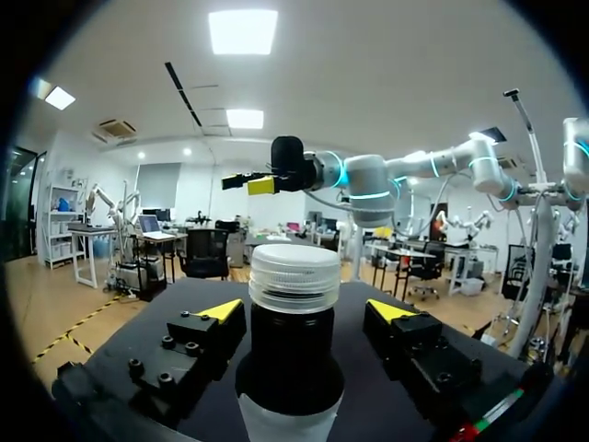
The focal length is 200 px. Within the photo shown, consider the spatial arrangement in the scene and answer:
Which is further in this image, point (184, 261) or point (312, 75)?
point (184, 261)

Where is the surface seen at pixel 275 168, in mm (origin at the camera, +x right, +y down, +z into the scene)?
(-48, -111, 351)

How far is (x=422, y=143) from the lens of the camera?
2515mm

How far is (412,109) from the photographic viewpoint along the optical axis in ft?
5.711

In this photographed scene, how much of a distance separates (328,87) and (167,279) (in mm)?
3124

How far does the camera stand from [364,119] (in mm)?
2209

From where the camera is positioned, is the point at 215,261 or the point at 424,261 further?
the point at 424,261

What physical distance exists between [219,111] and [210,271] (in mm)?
2006

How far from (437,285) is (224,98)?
4691 millimetres

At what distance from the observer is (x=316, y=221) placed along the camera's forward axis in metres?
4.345

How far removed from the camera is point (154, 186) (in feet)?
11.411

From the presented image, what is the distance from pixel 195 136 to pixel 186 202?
62.10 inches

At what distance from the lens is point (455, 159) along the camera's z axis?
0.466 m

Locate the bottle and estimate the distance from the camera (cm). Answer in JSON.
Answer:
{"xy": [290, 354], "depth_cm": 6.6}

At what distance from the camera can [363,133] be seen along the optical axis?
2627 millimetres

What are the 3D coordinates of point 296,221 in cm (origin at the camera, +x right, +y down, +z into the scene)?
(-9.6, -14.3, 418.0)

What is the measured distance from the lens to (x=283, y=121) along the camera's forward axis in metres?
2.437

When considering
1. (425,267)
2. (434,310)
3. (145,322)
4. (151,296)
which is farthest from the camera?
(425,267)
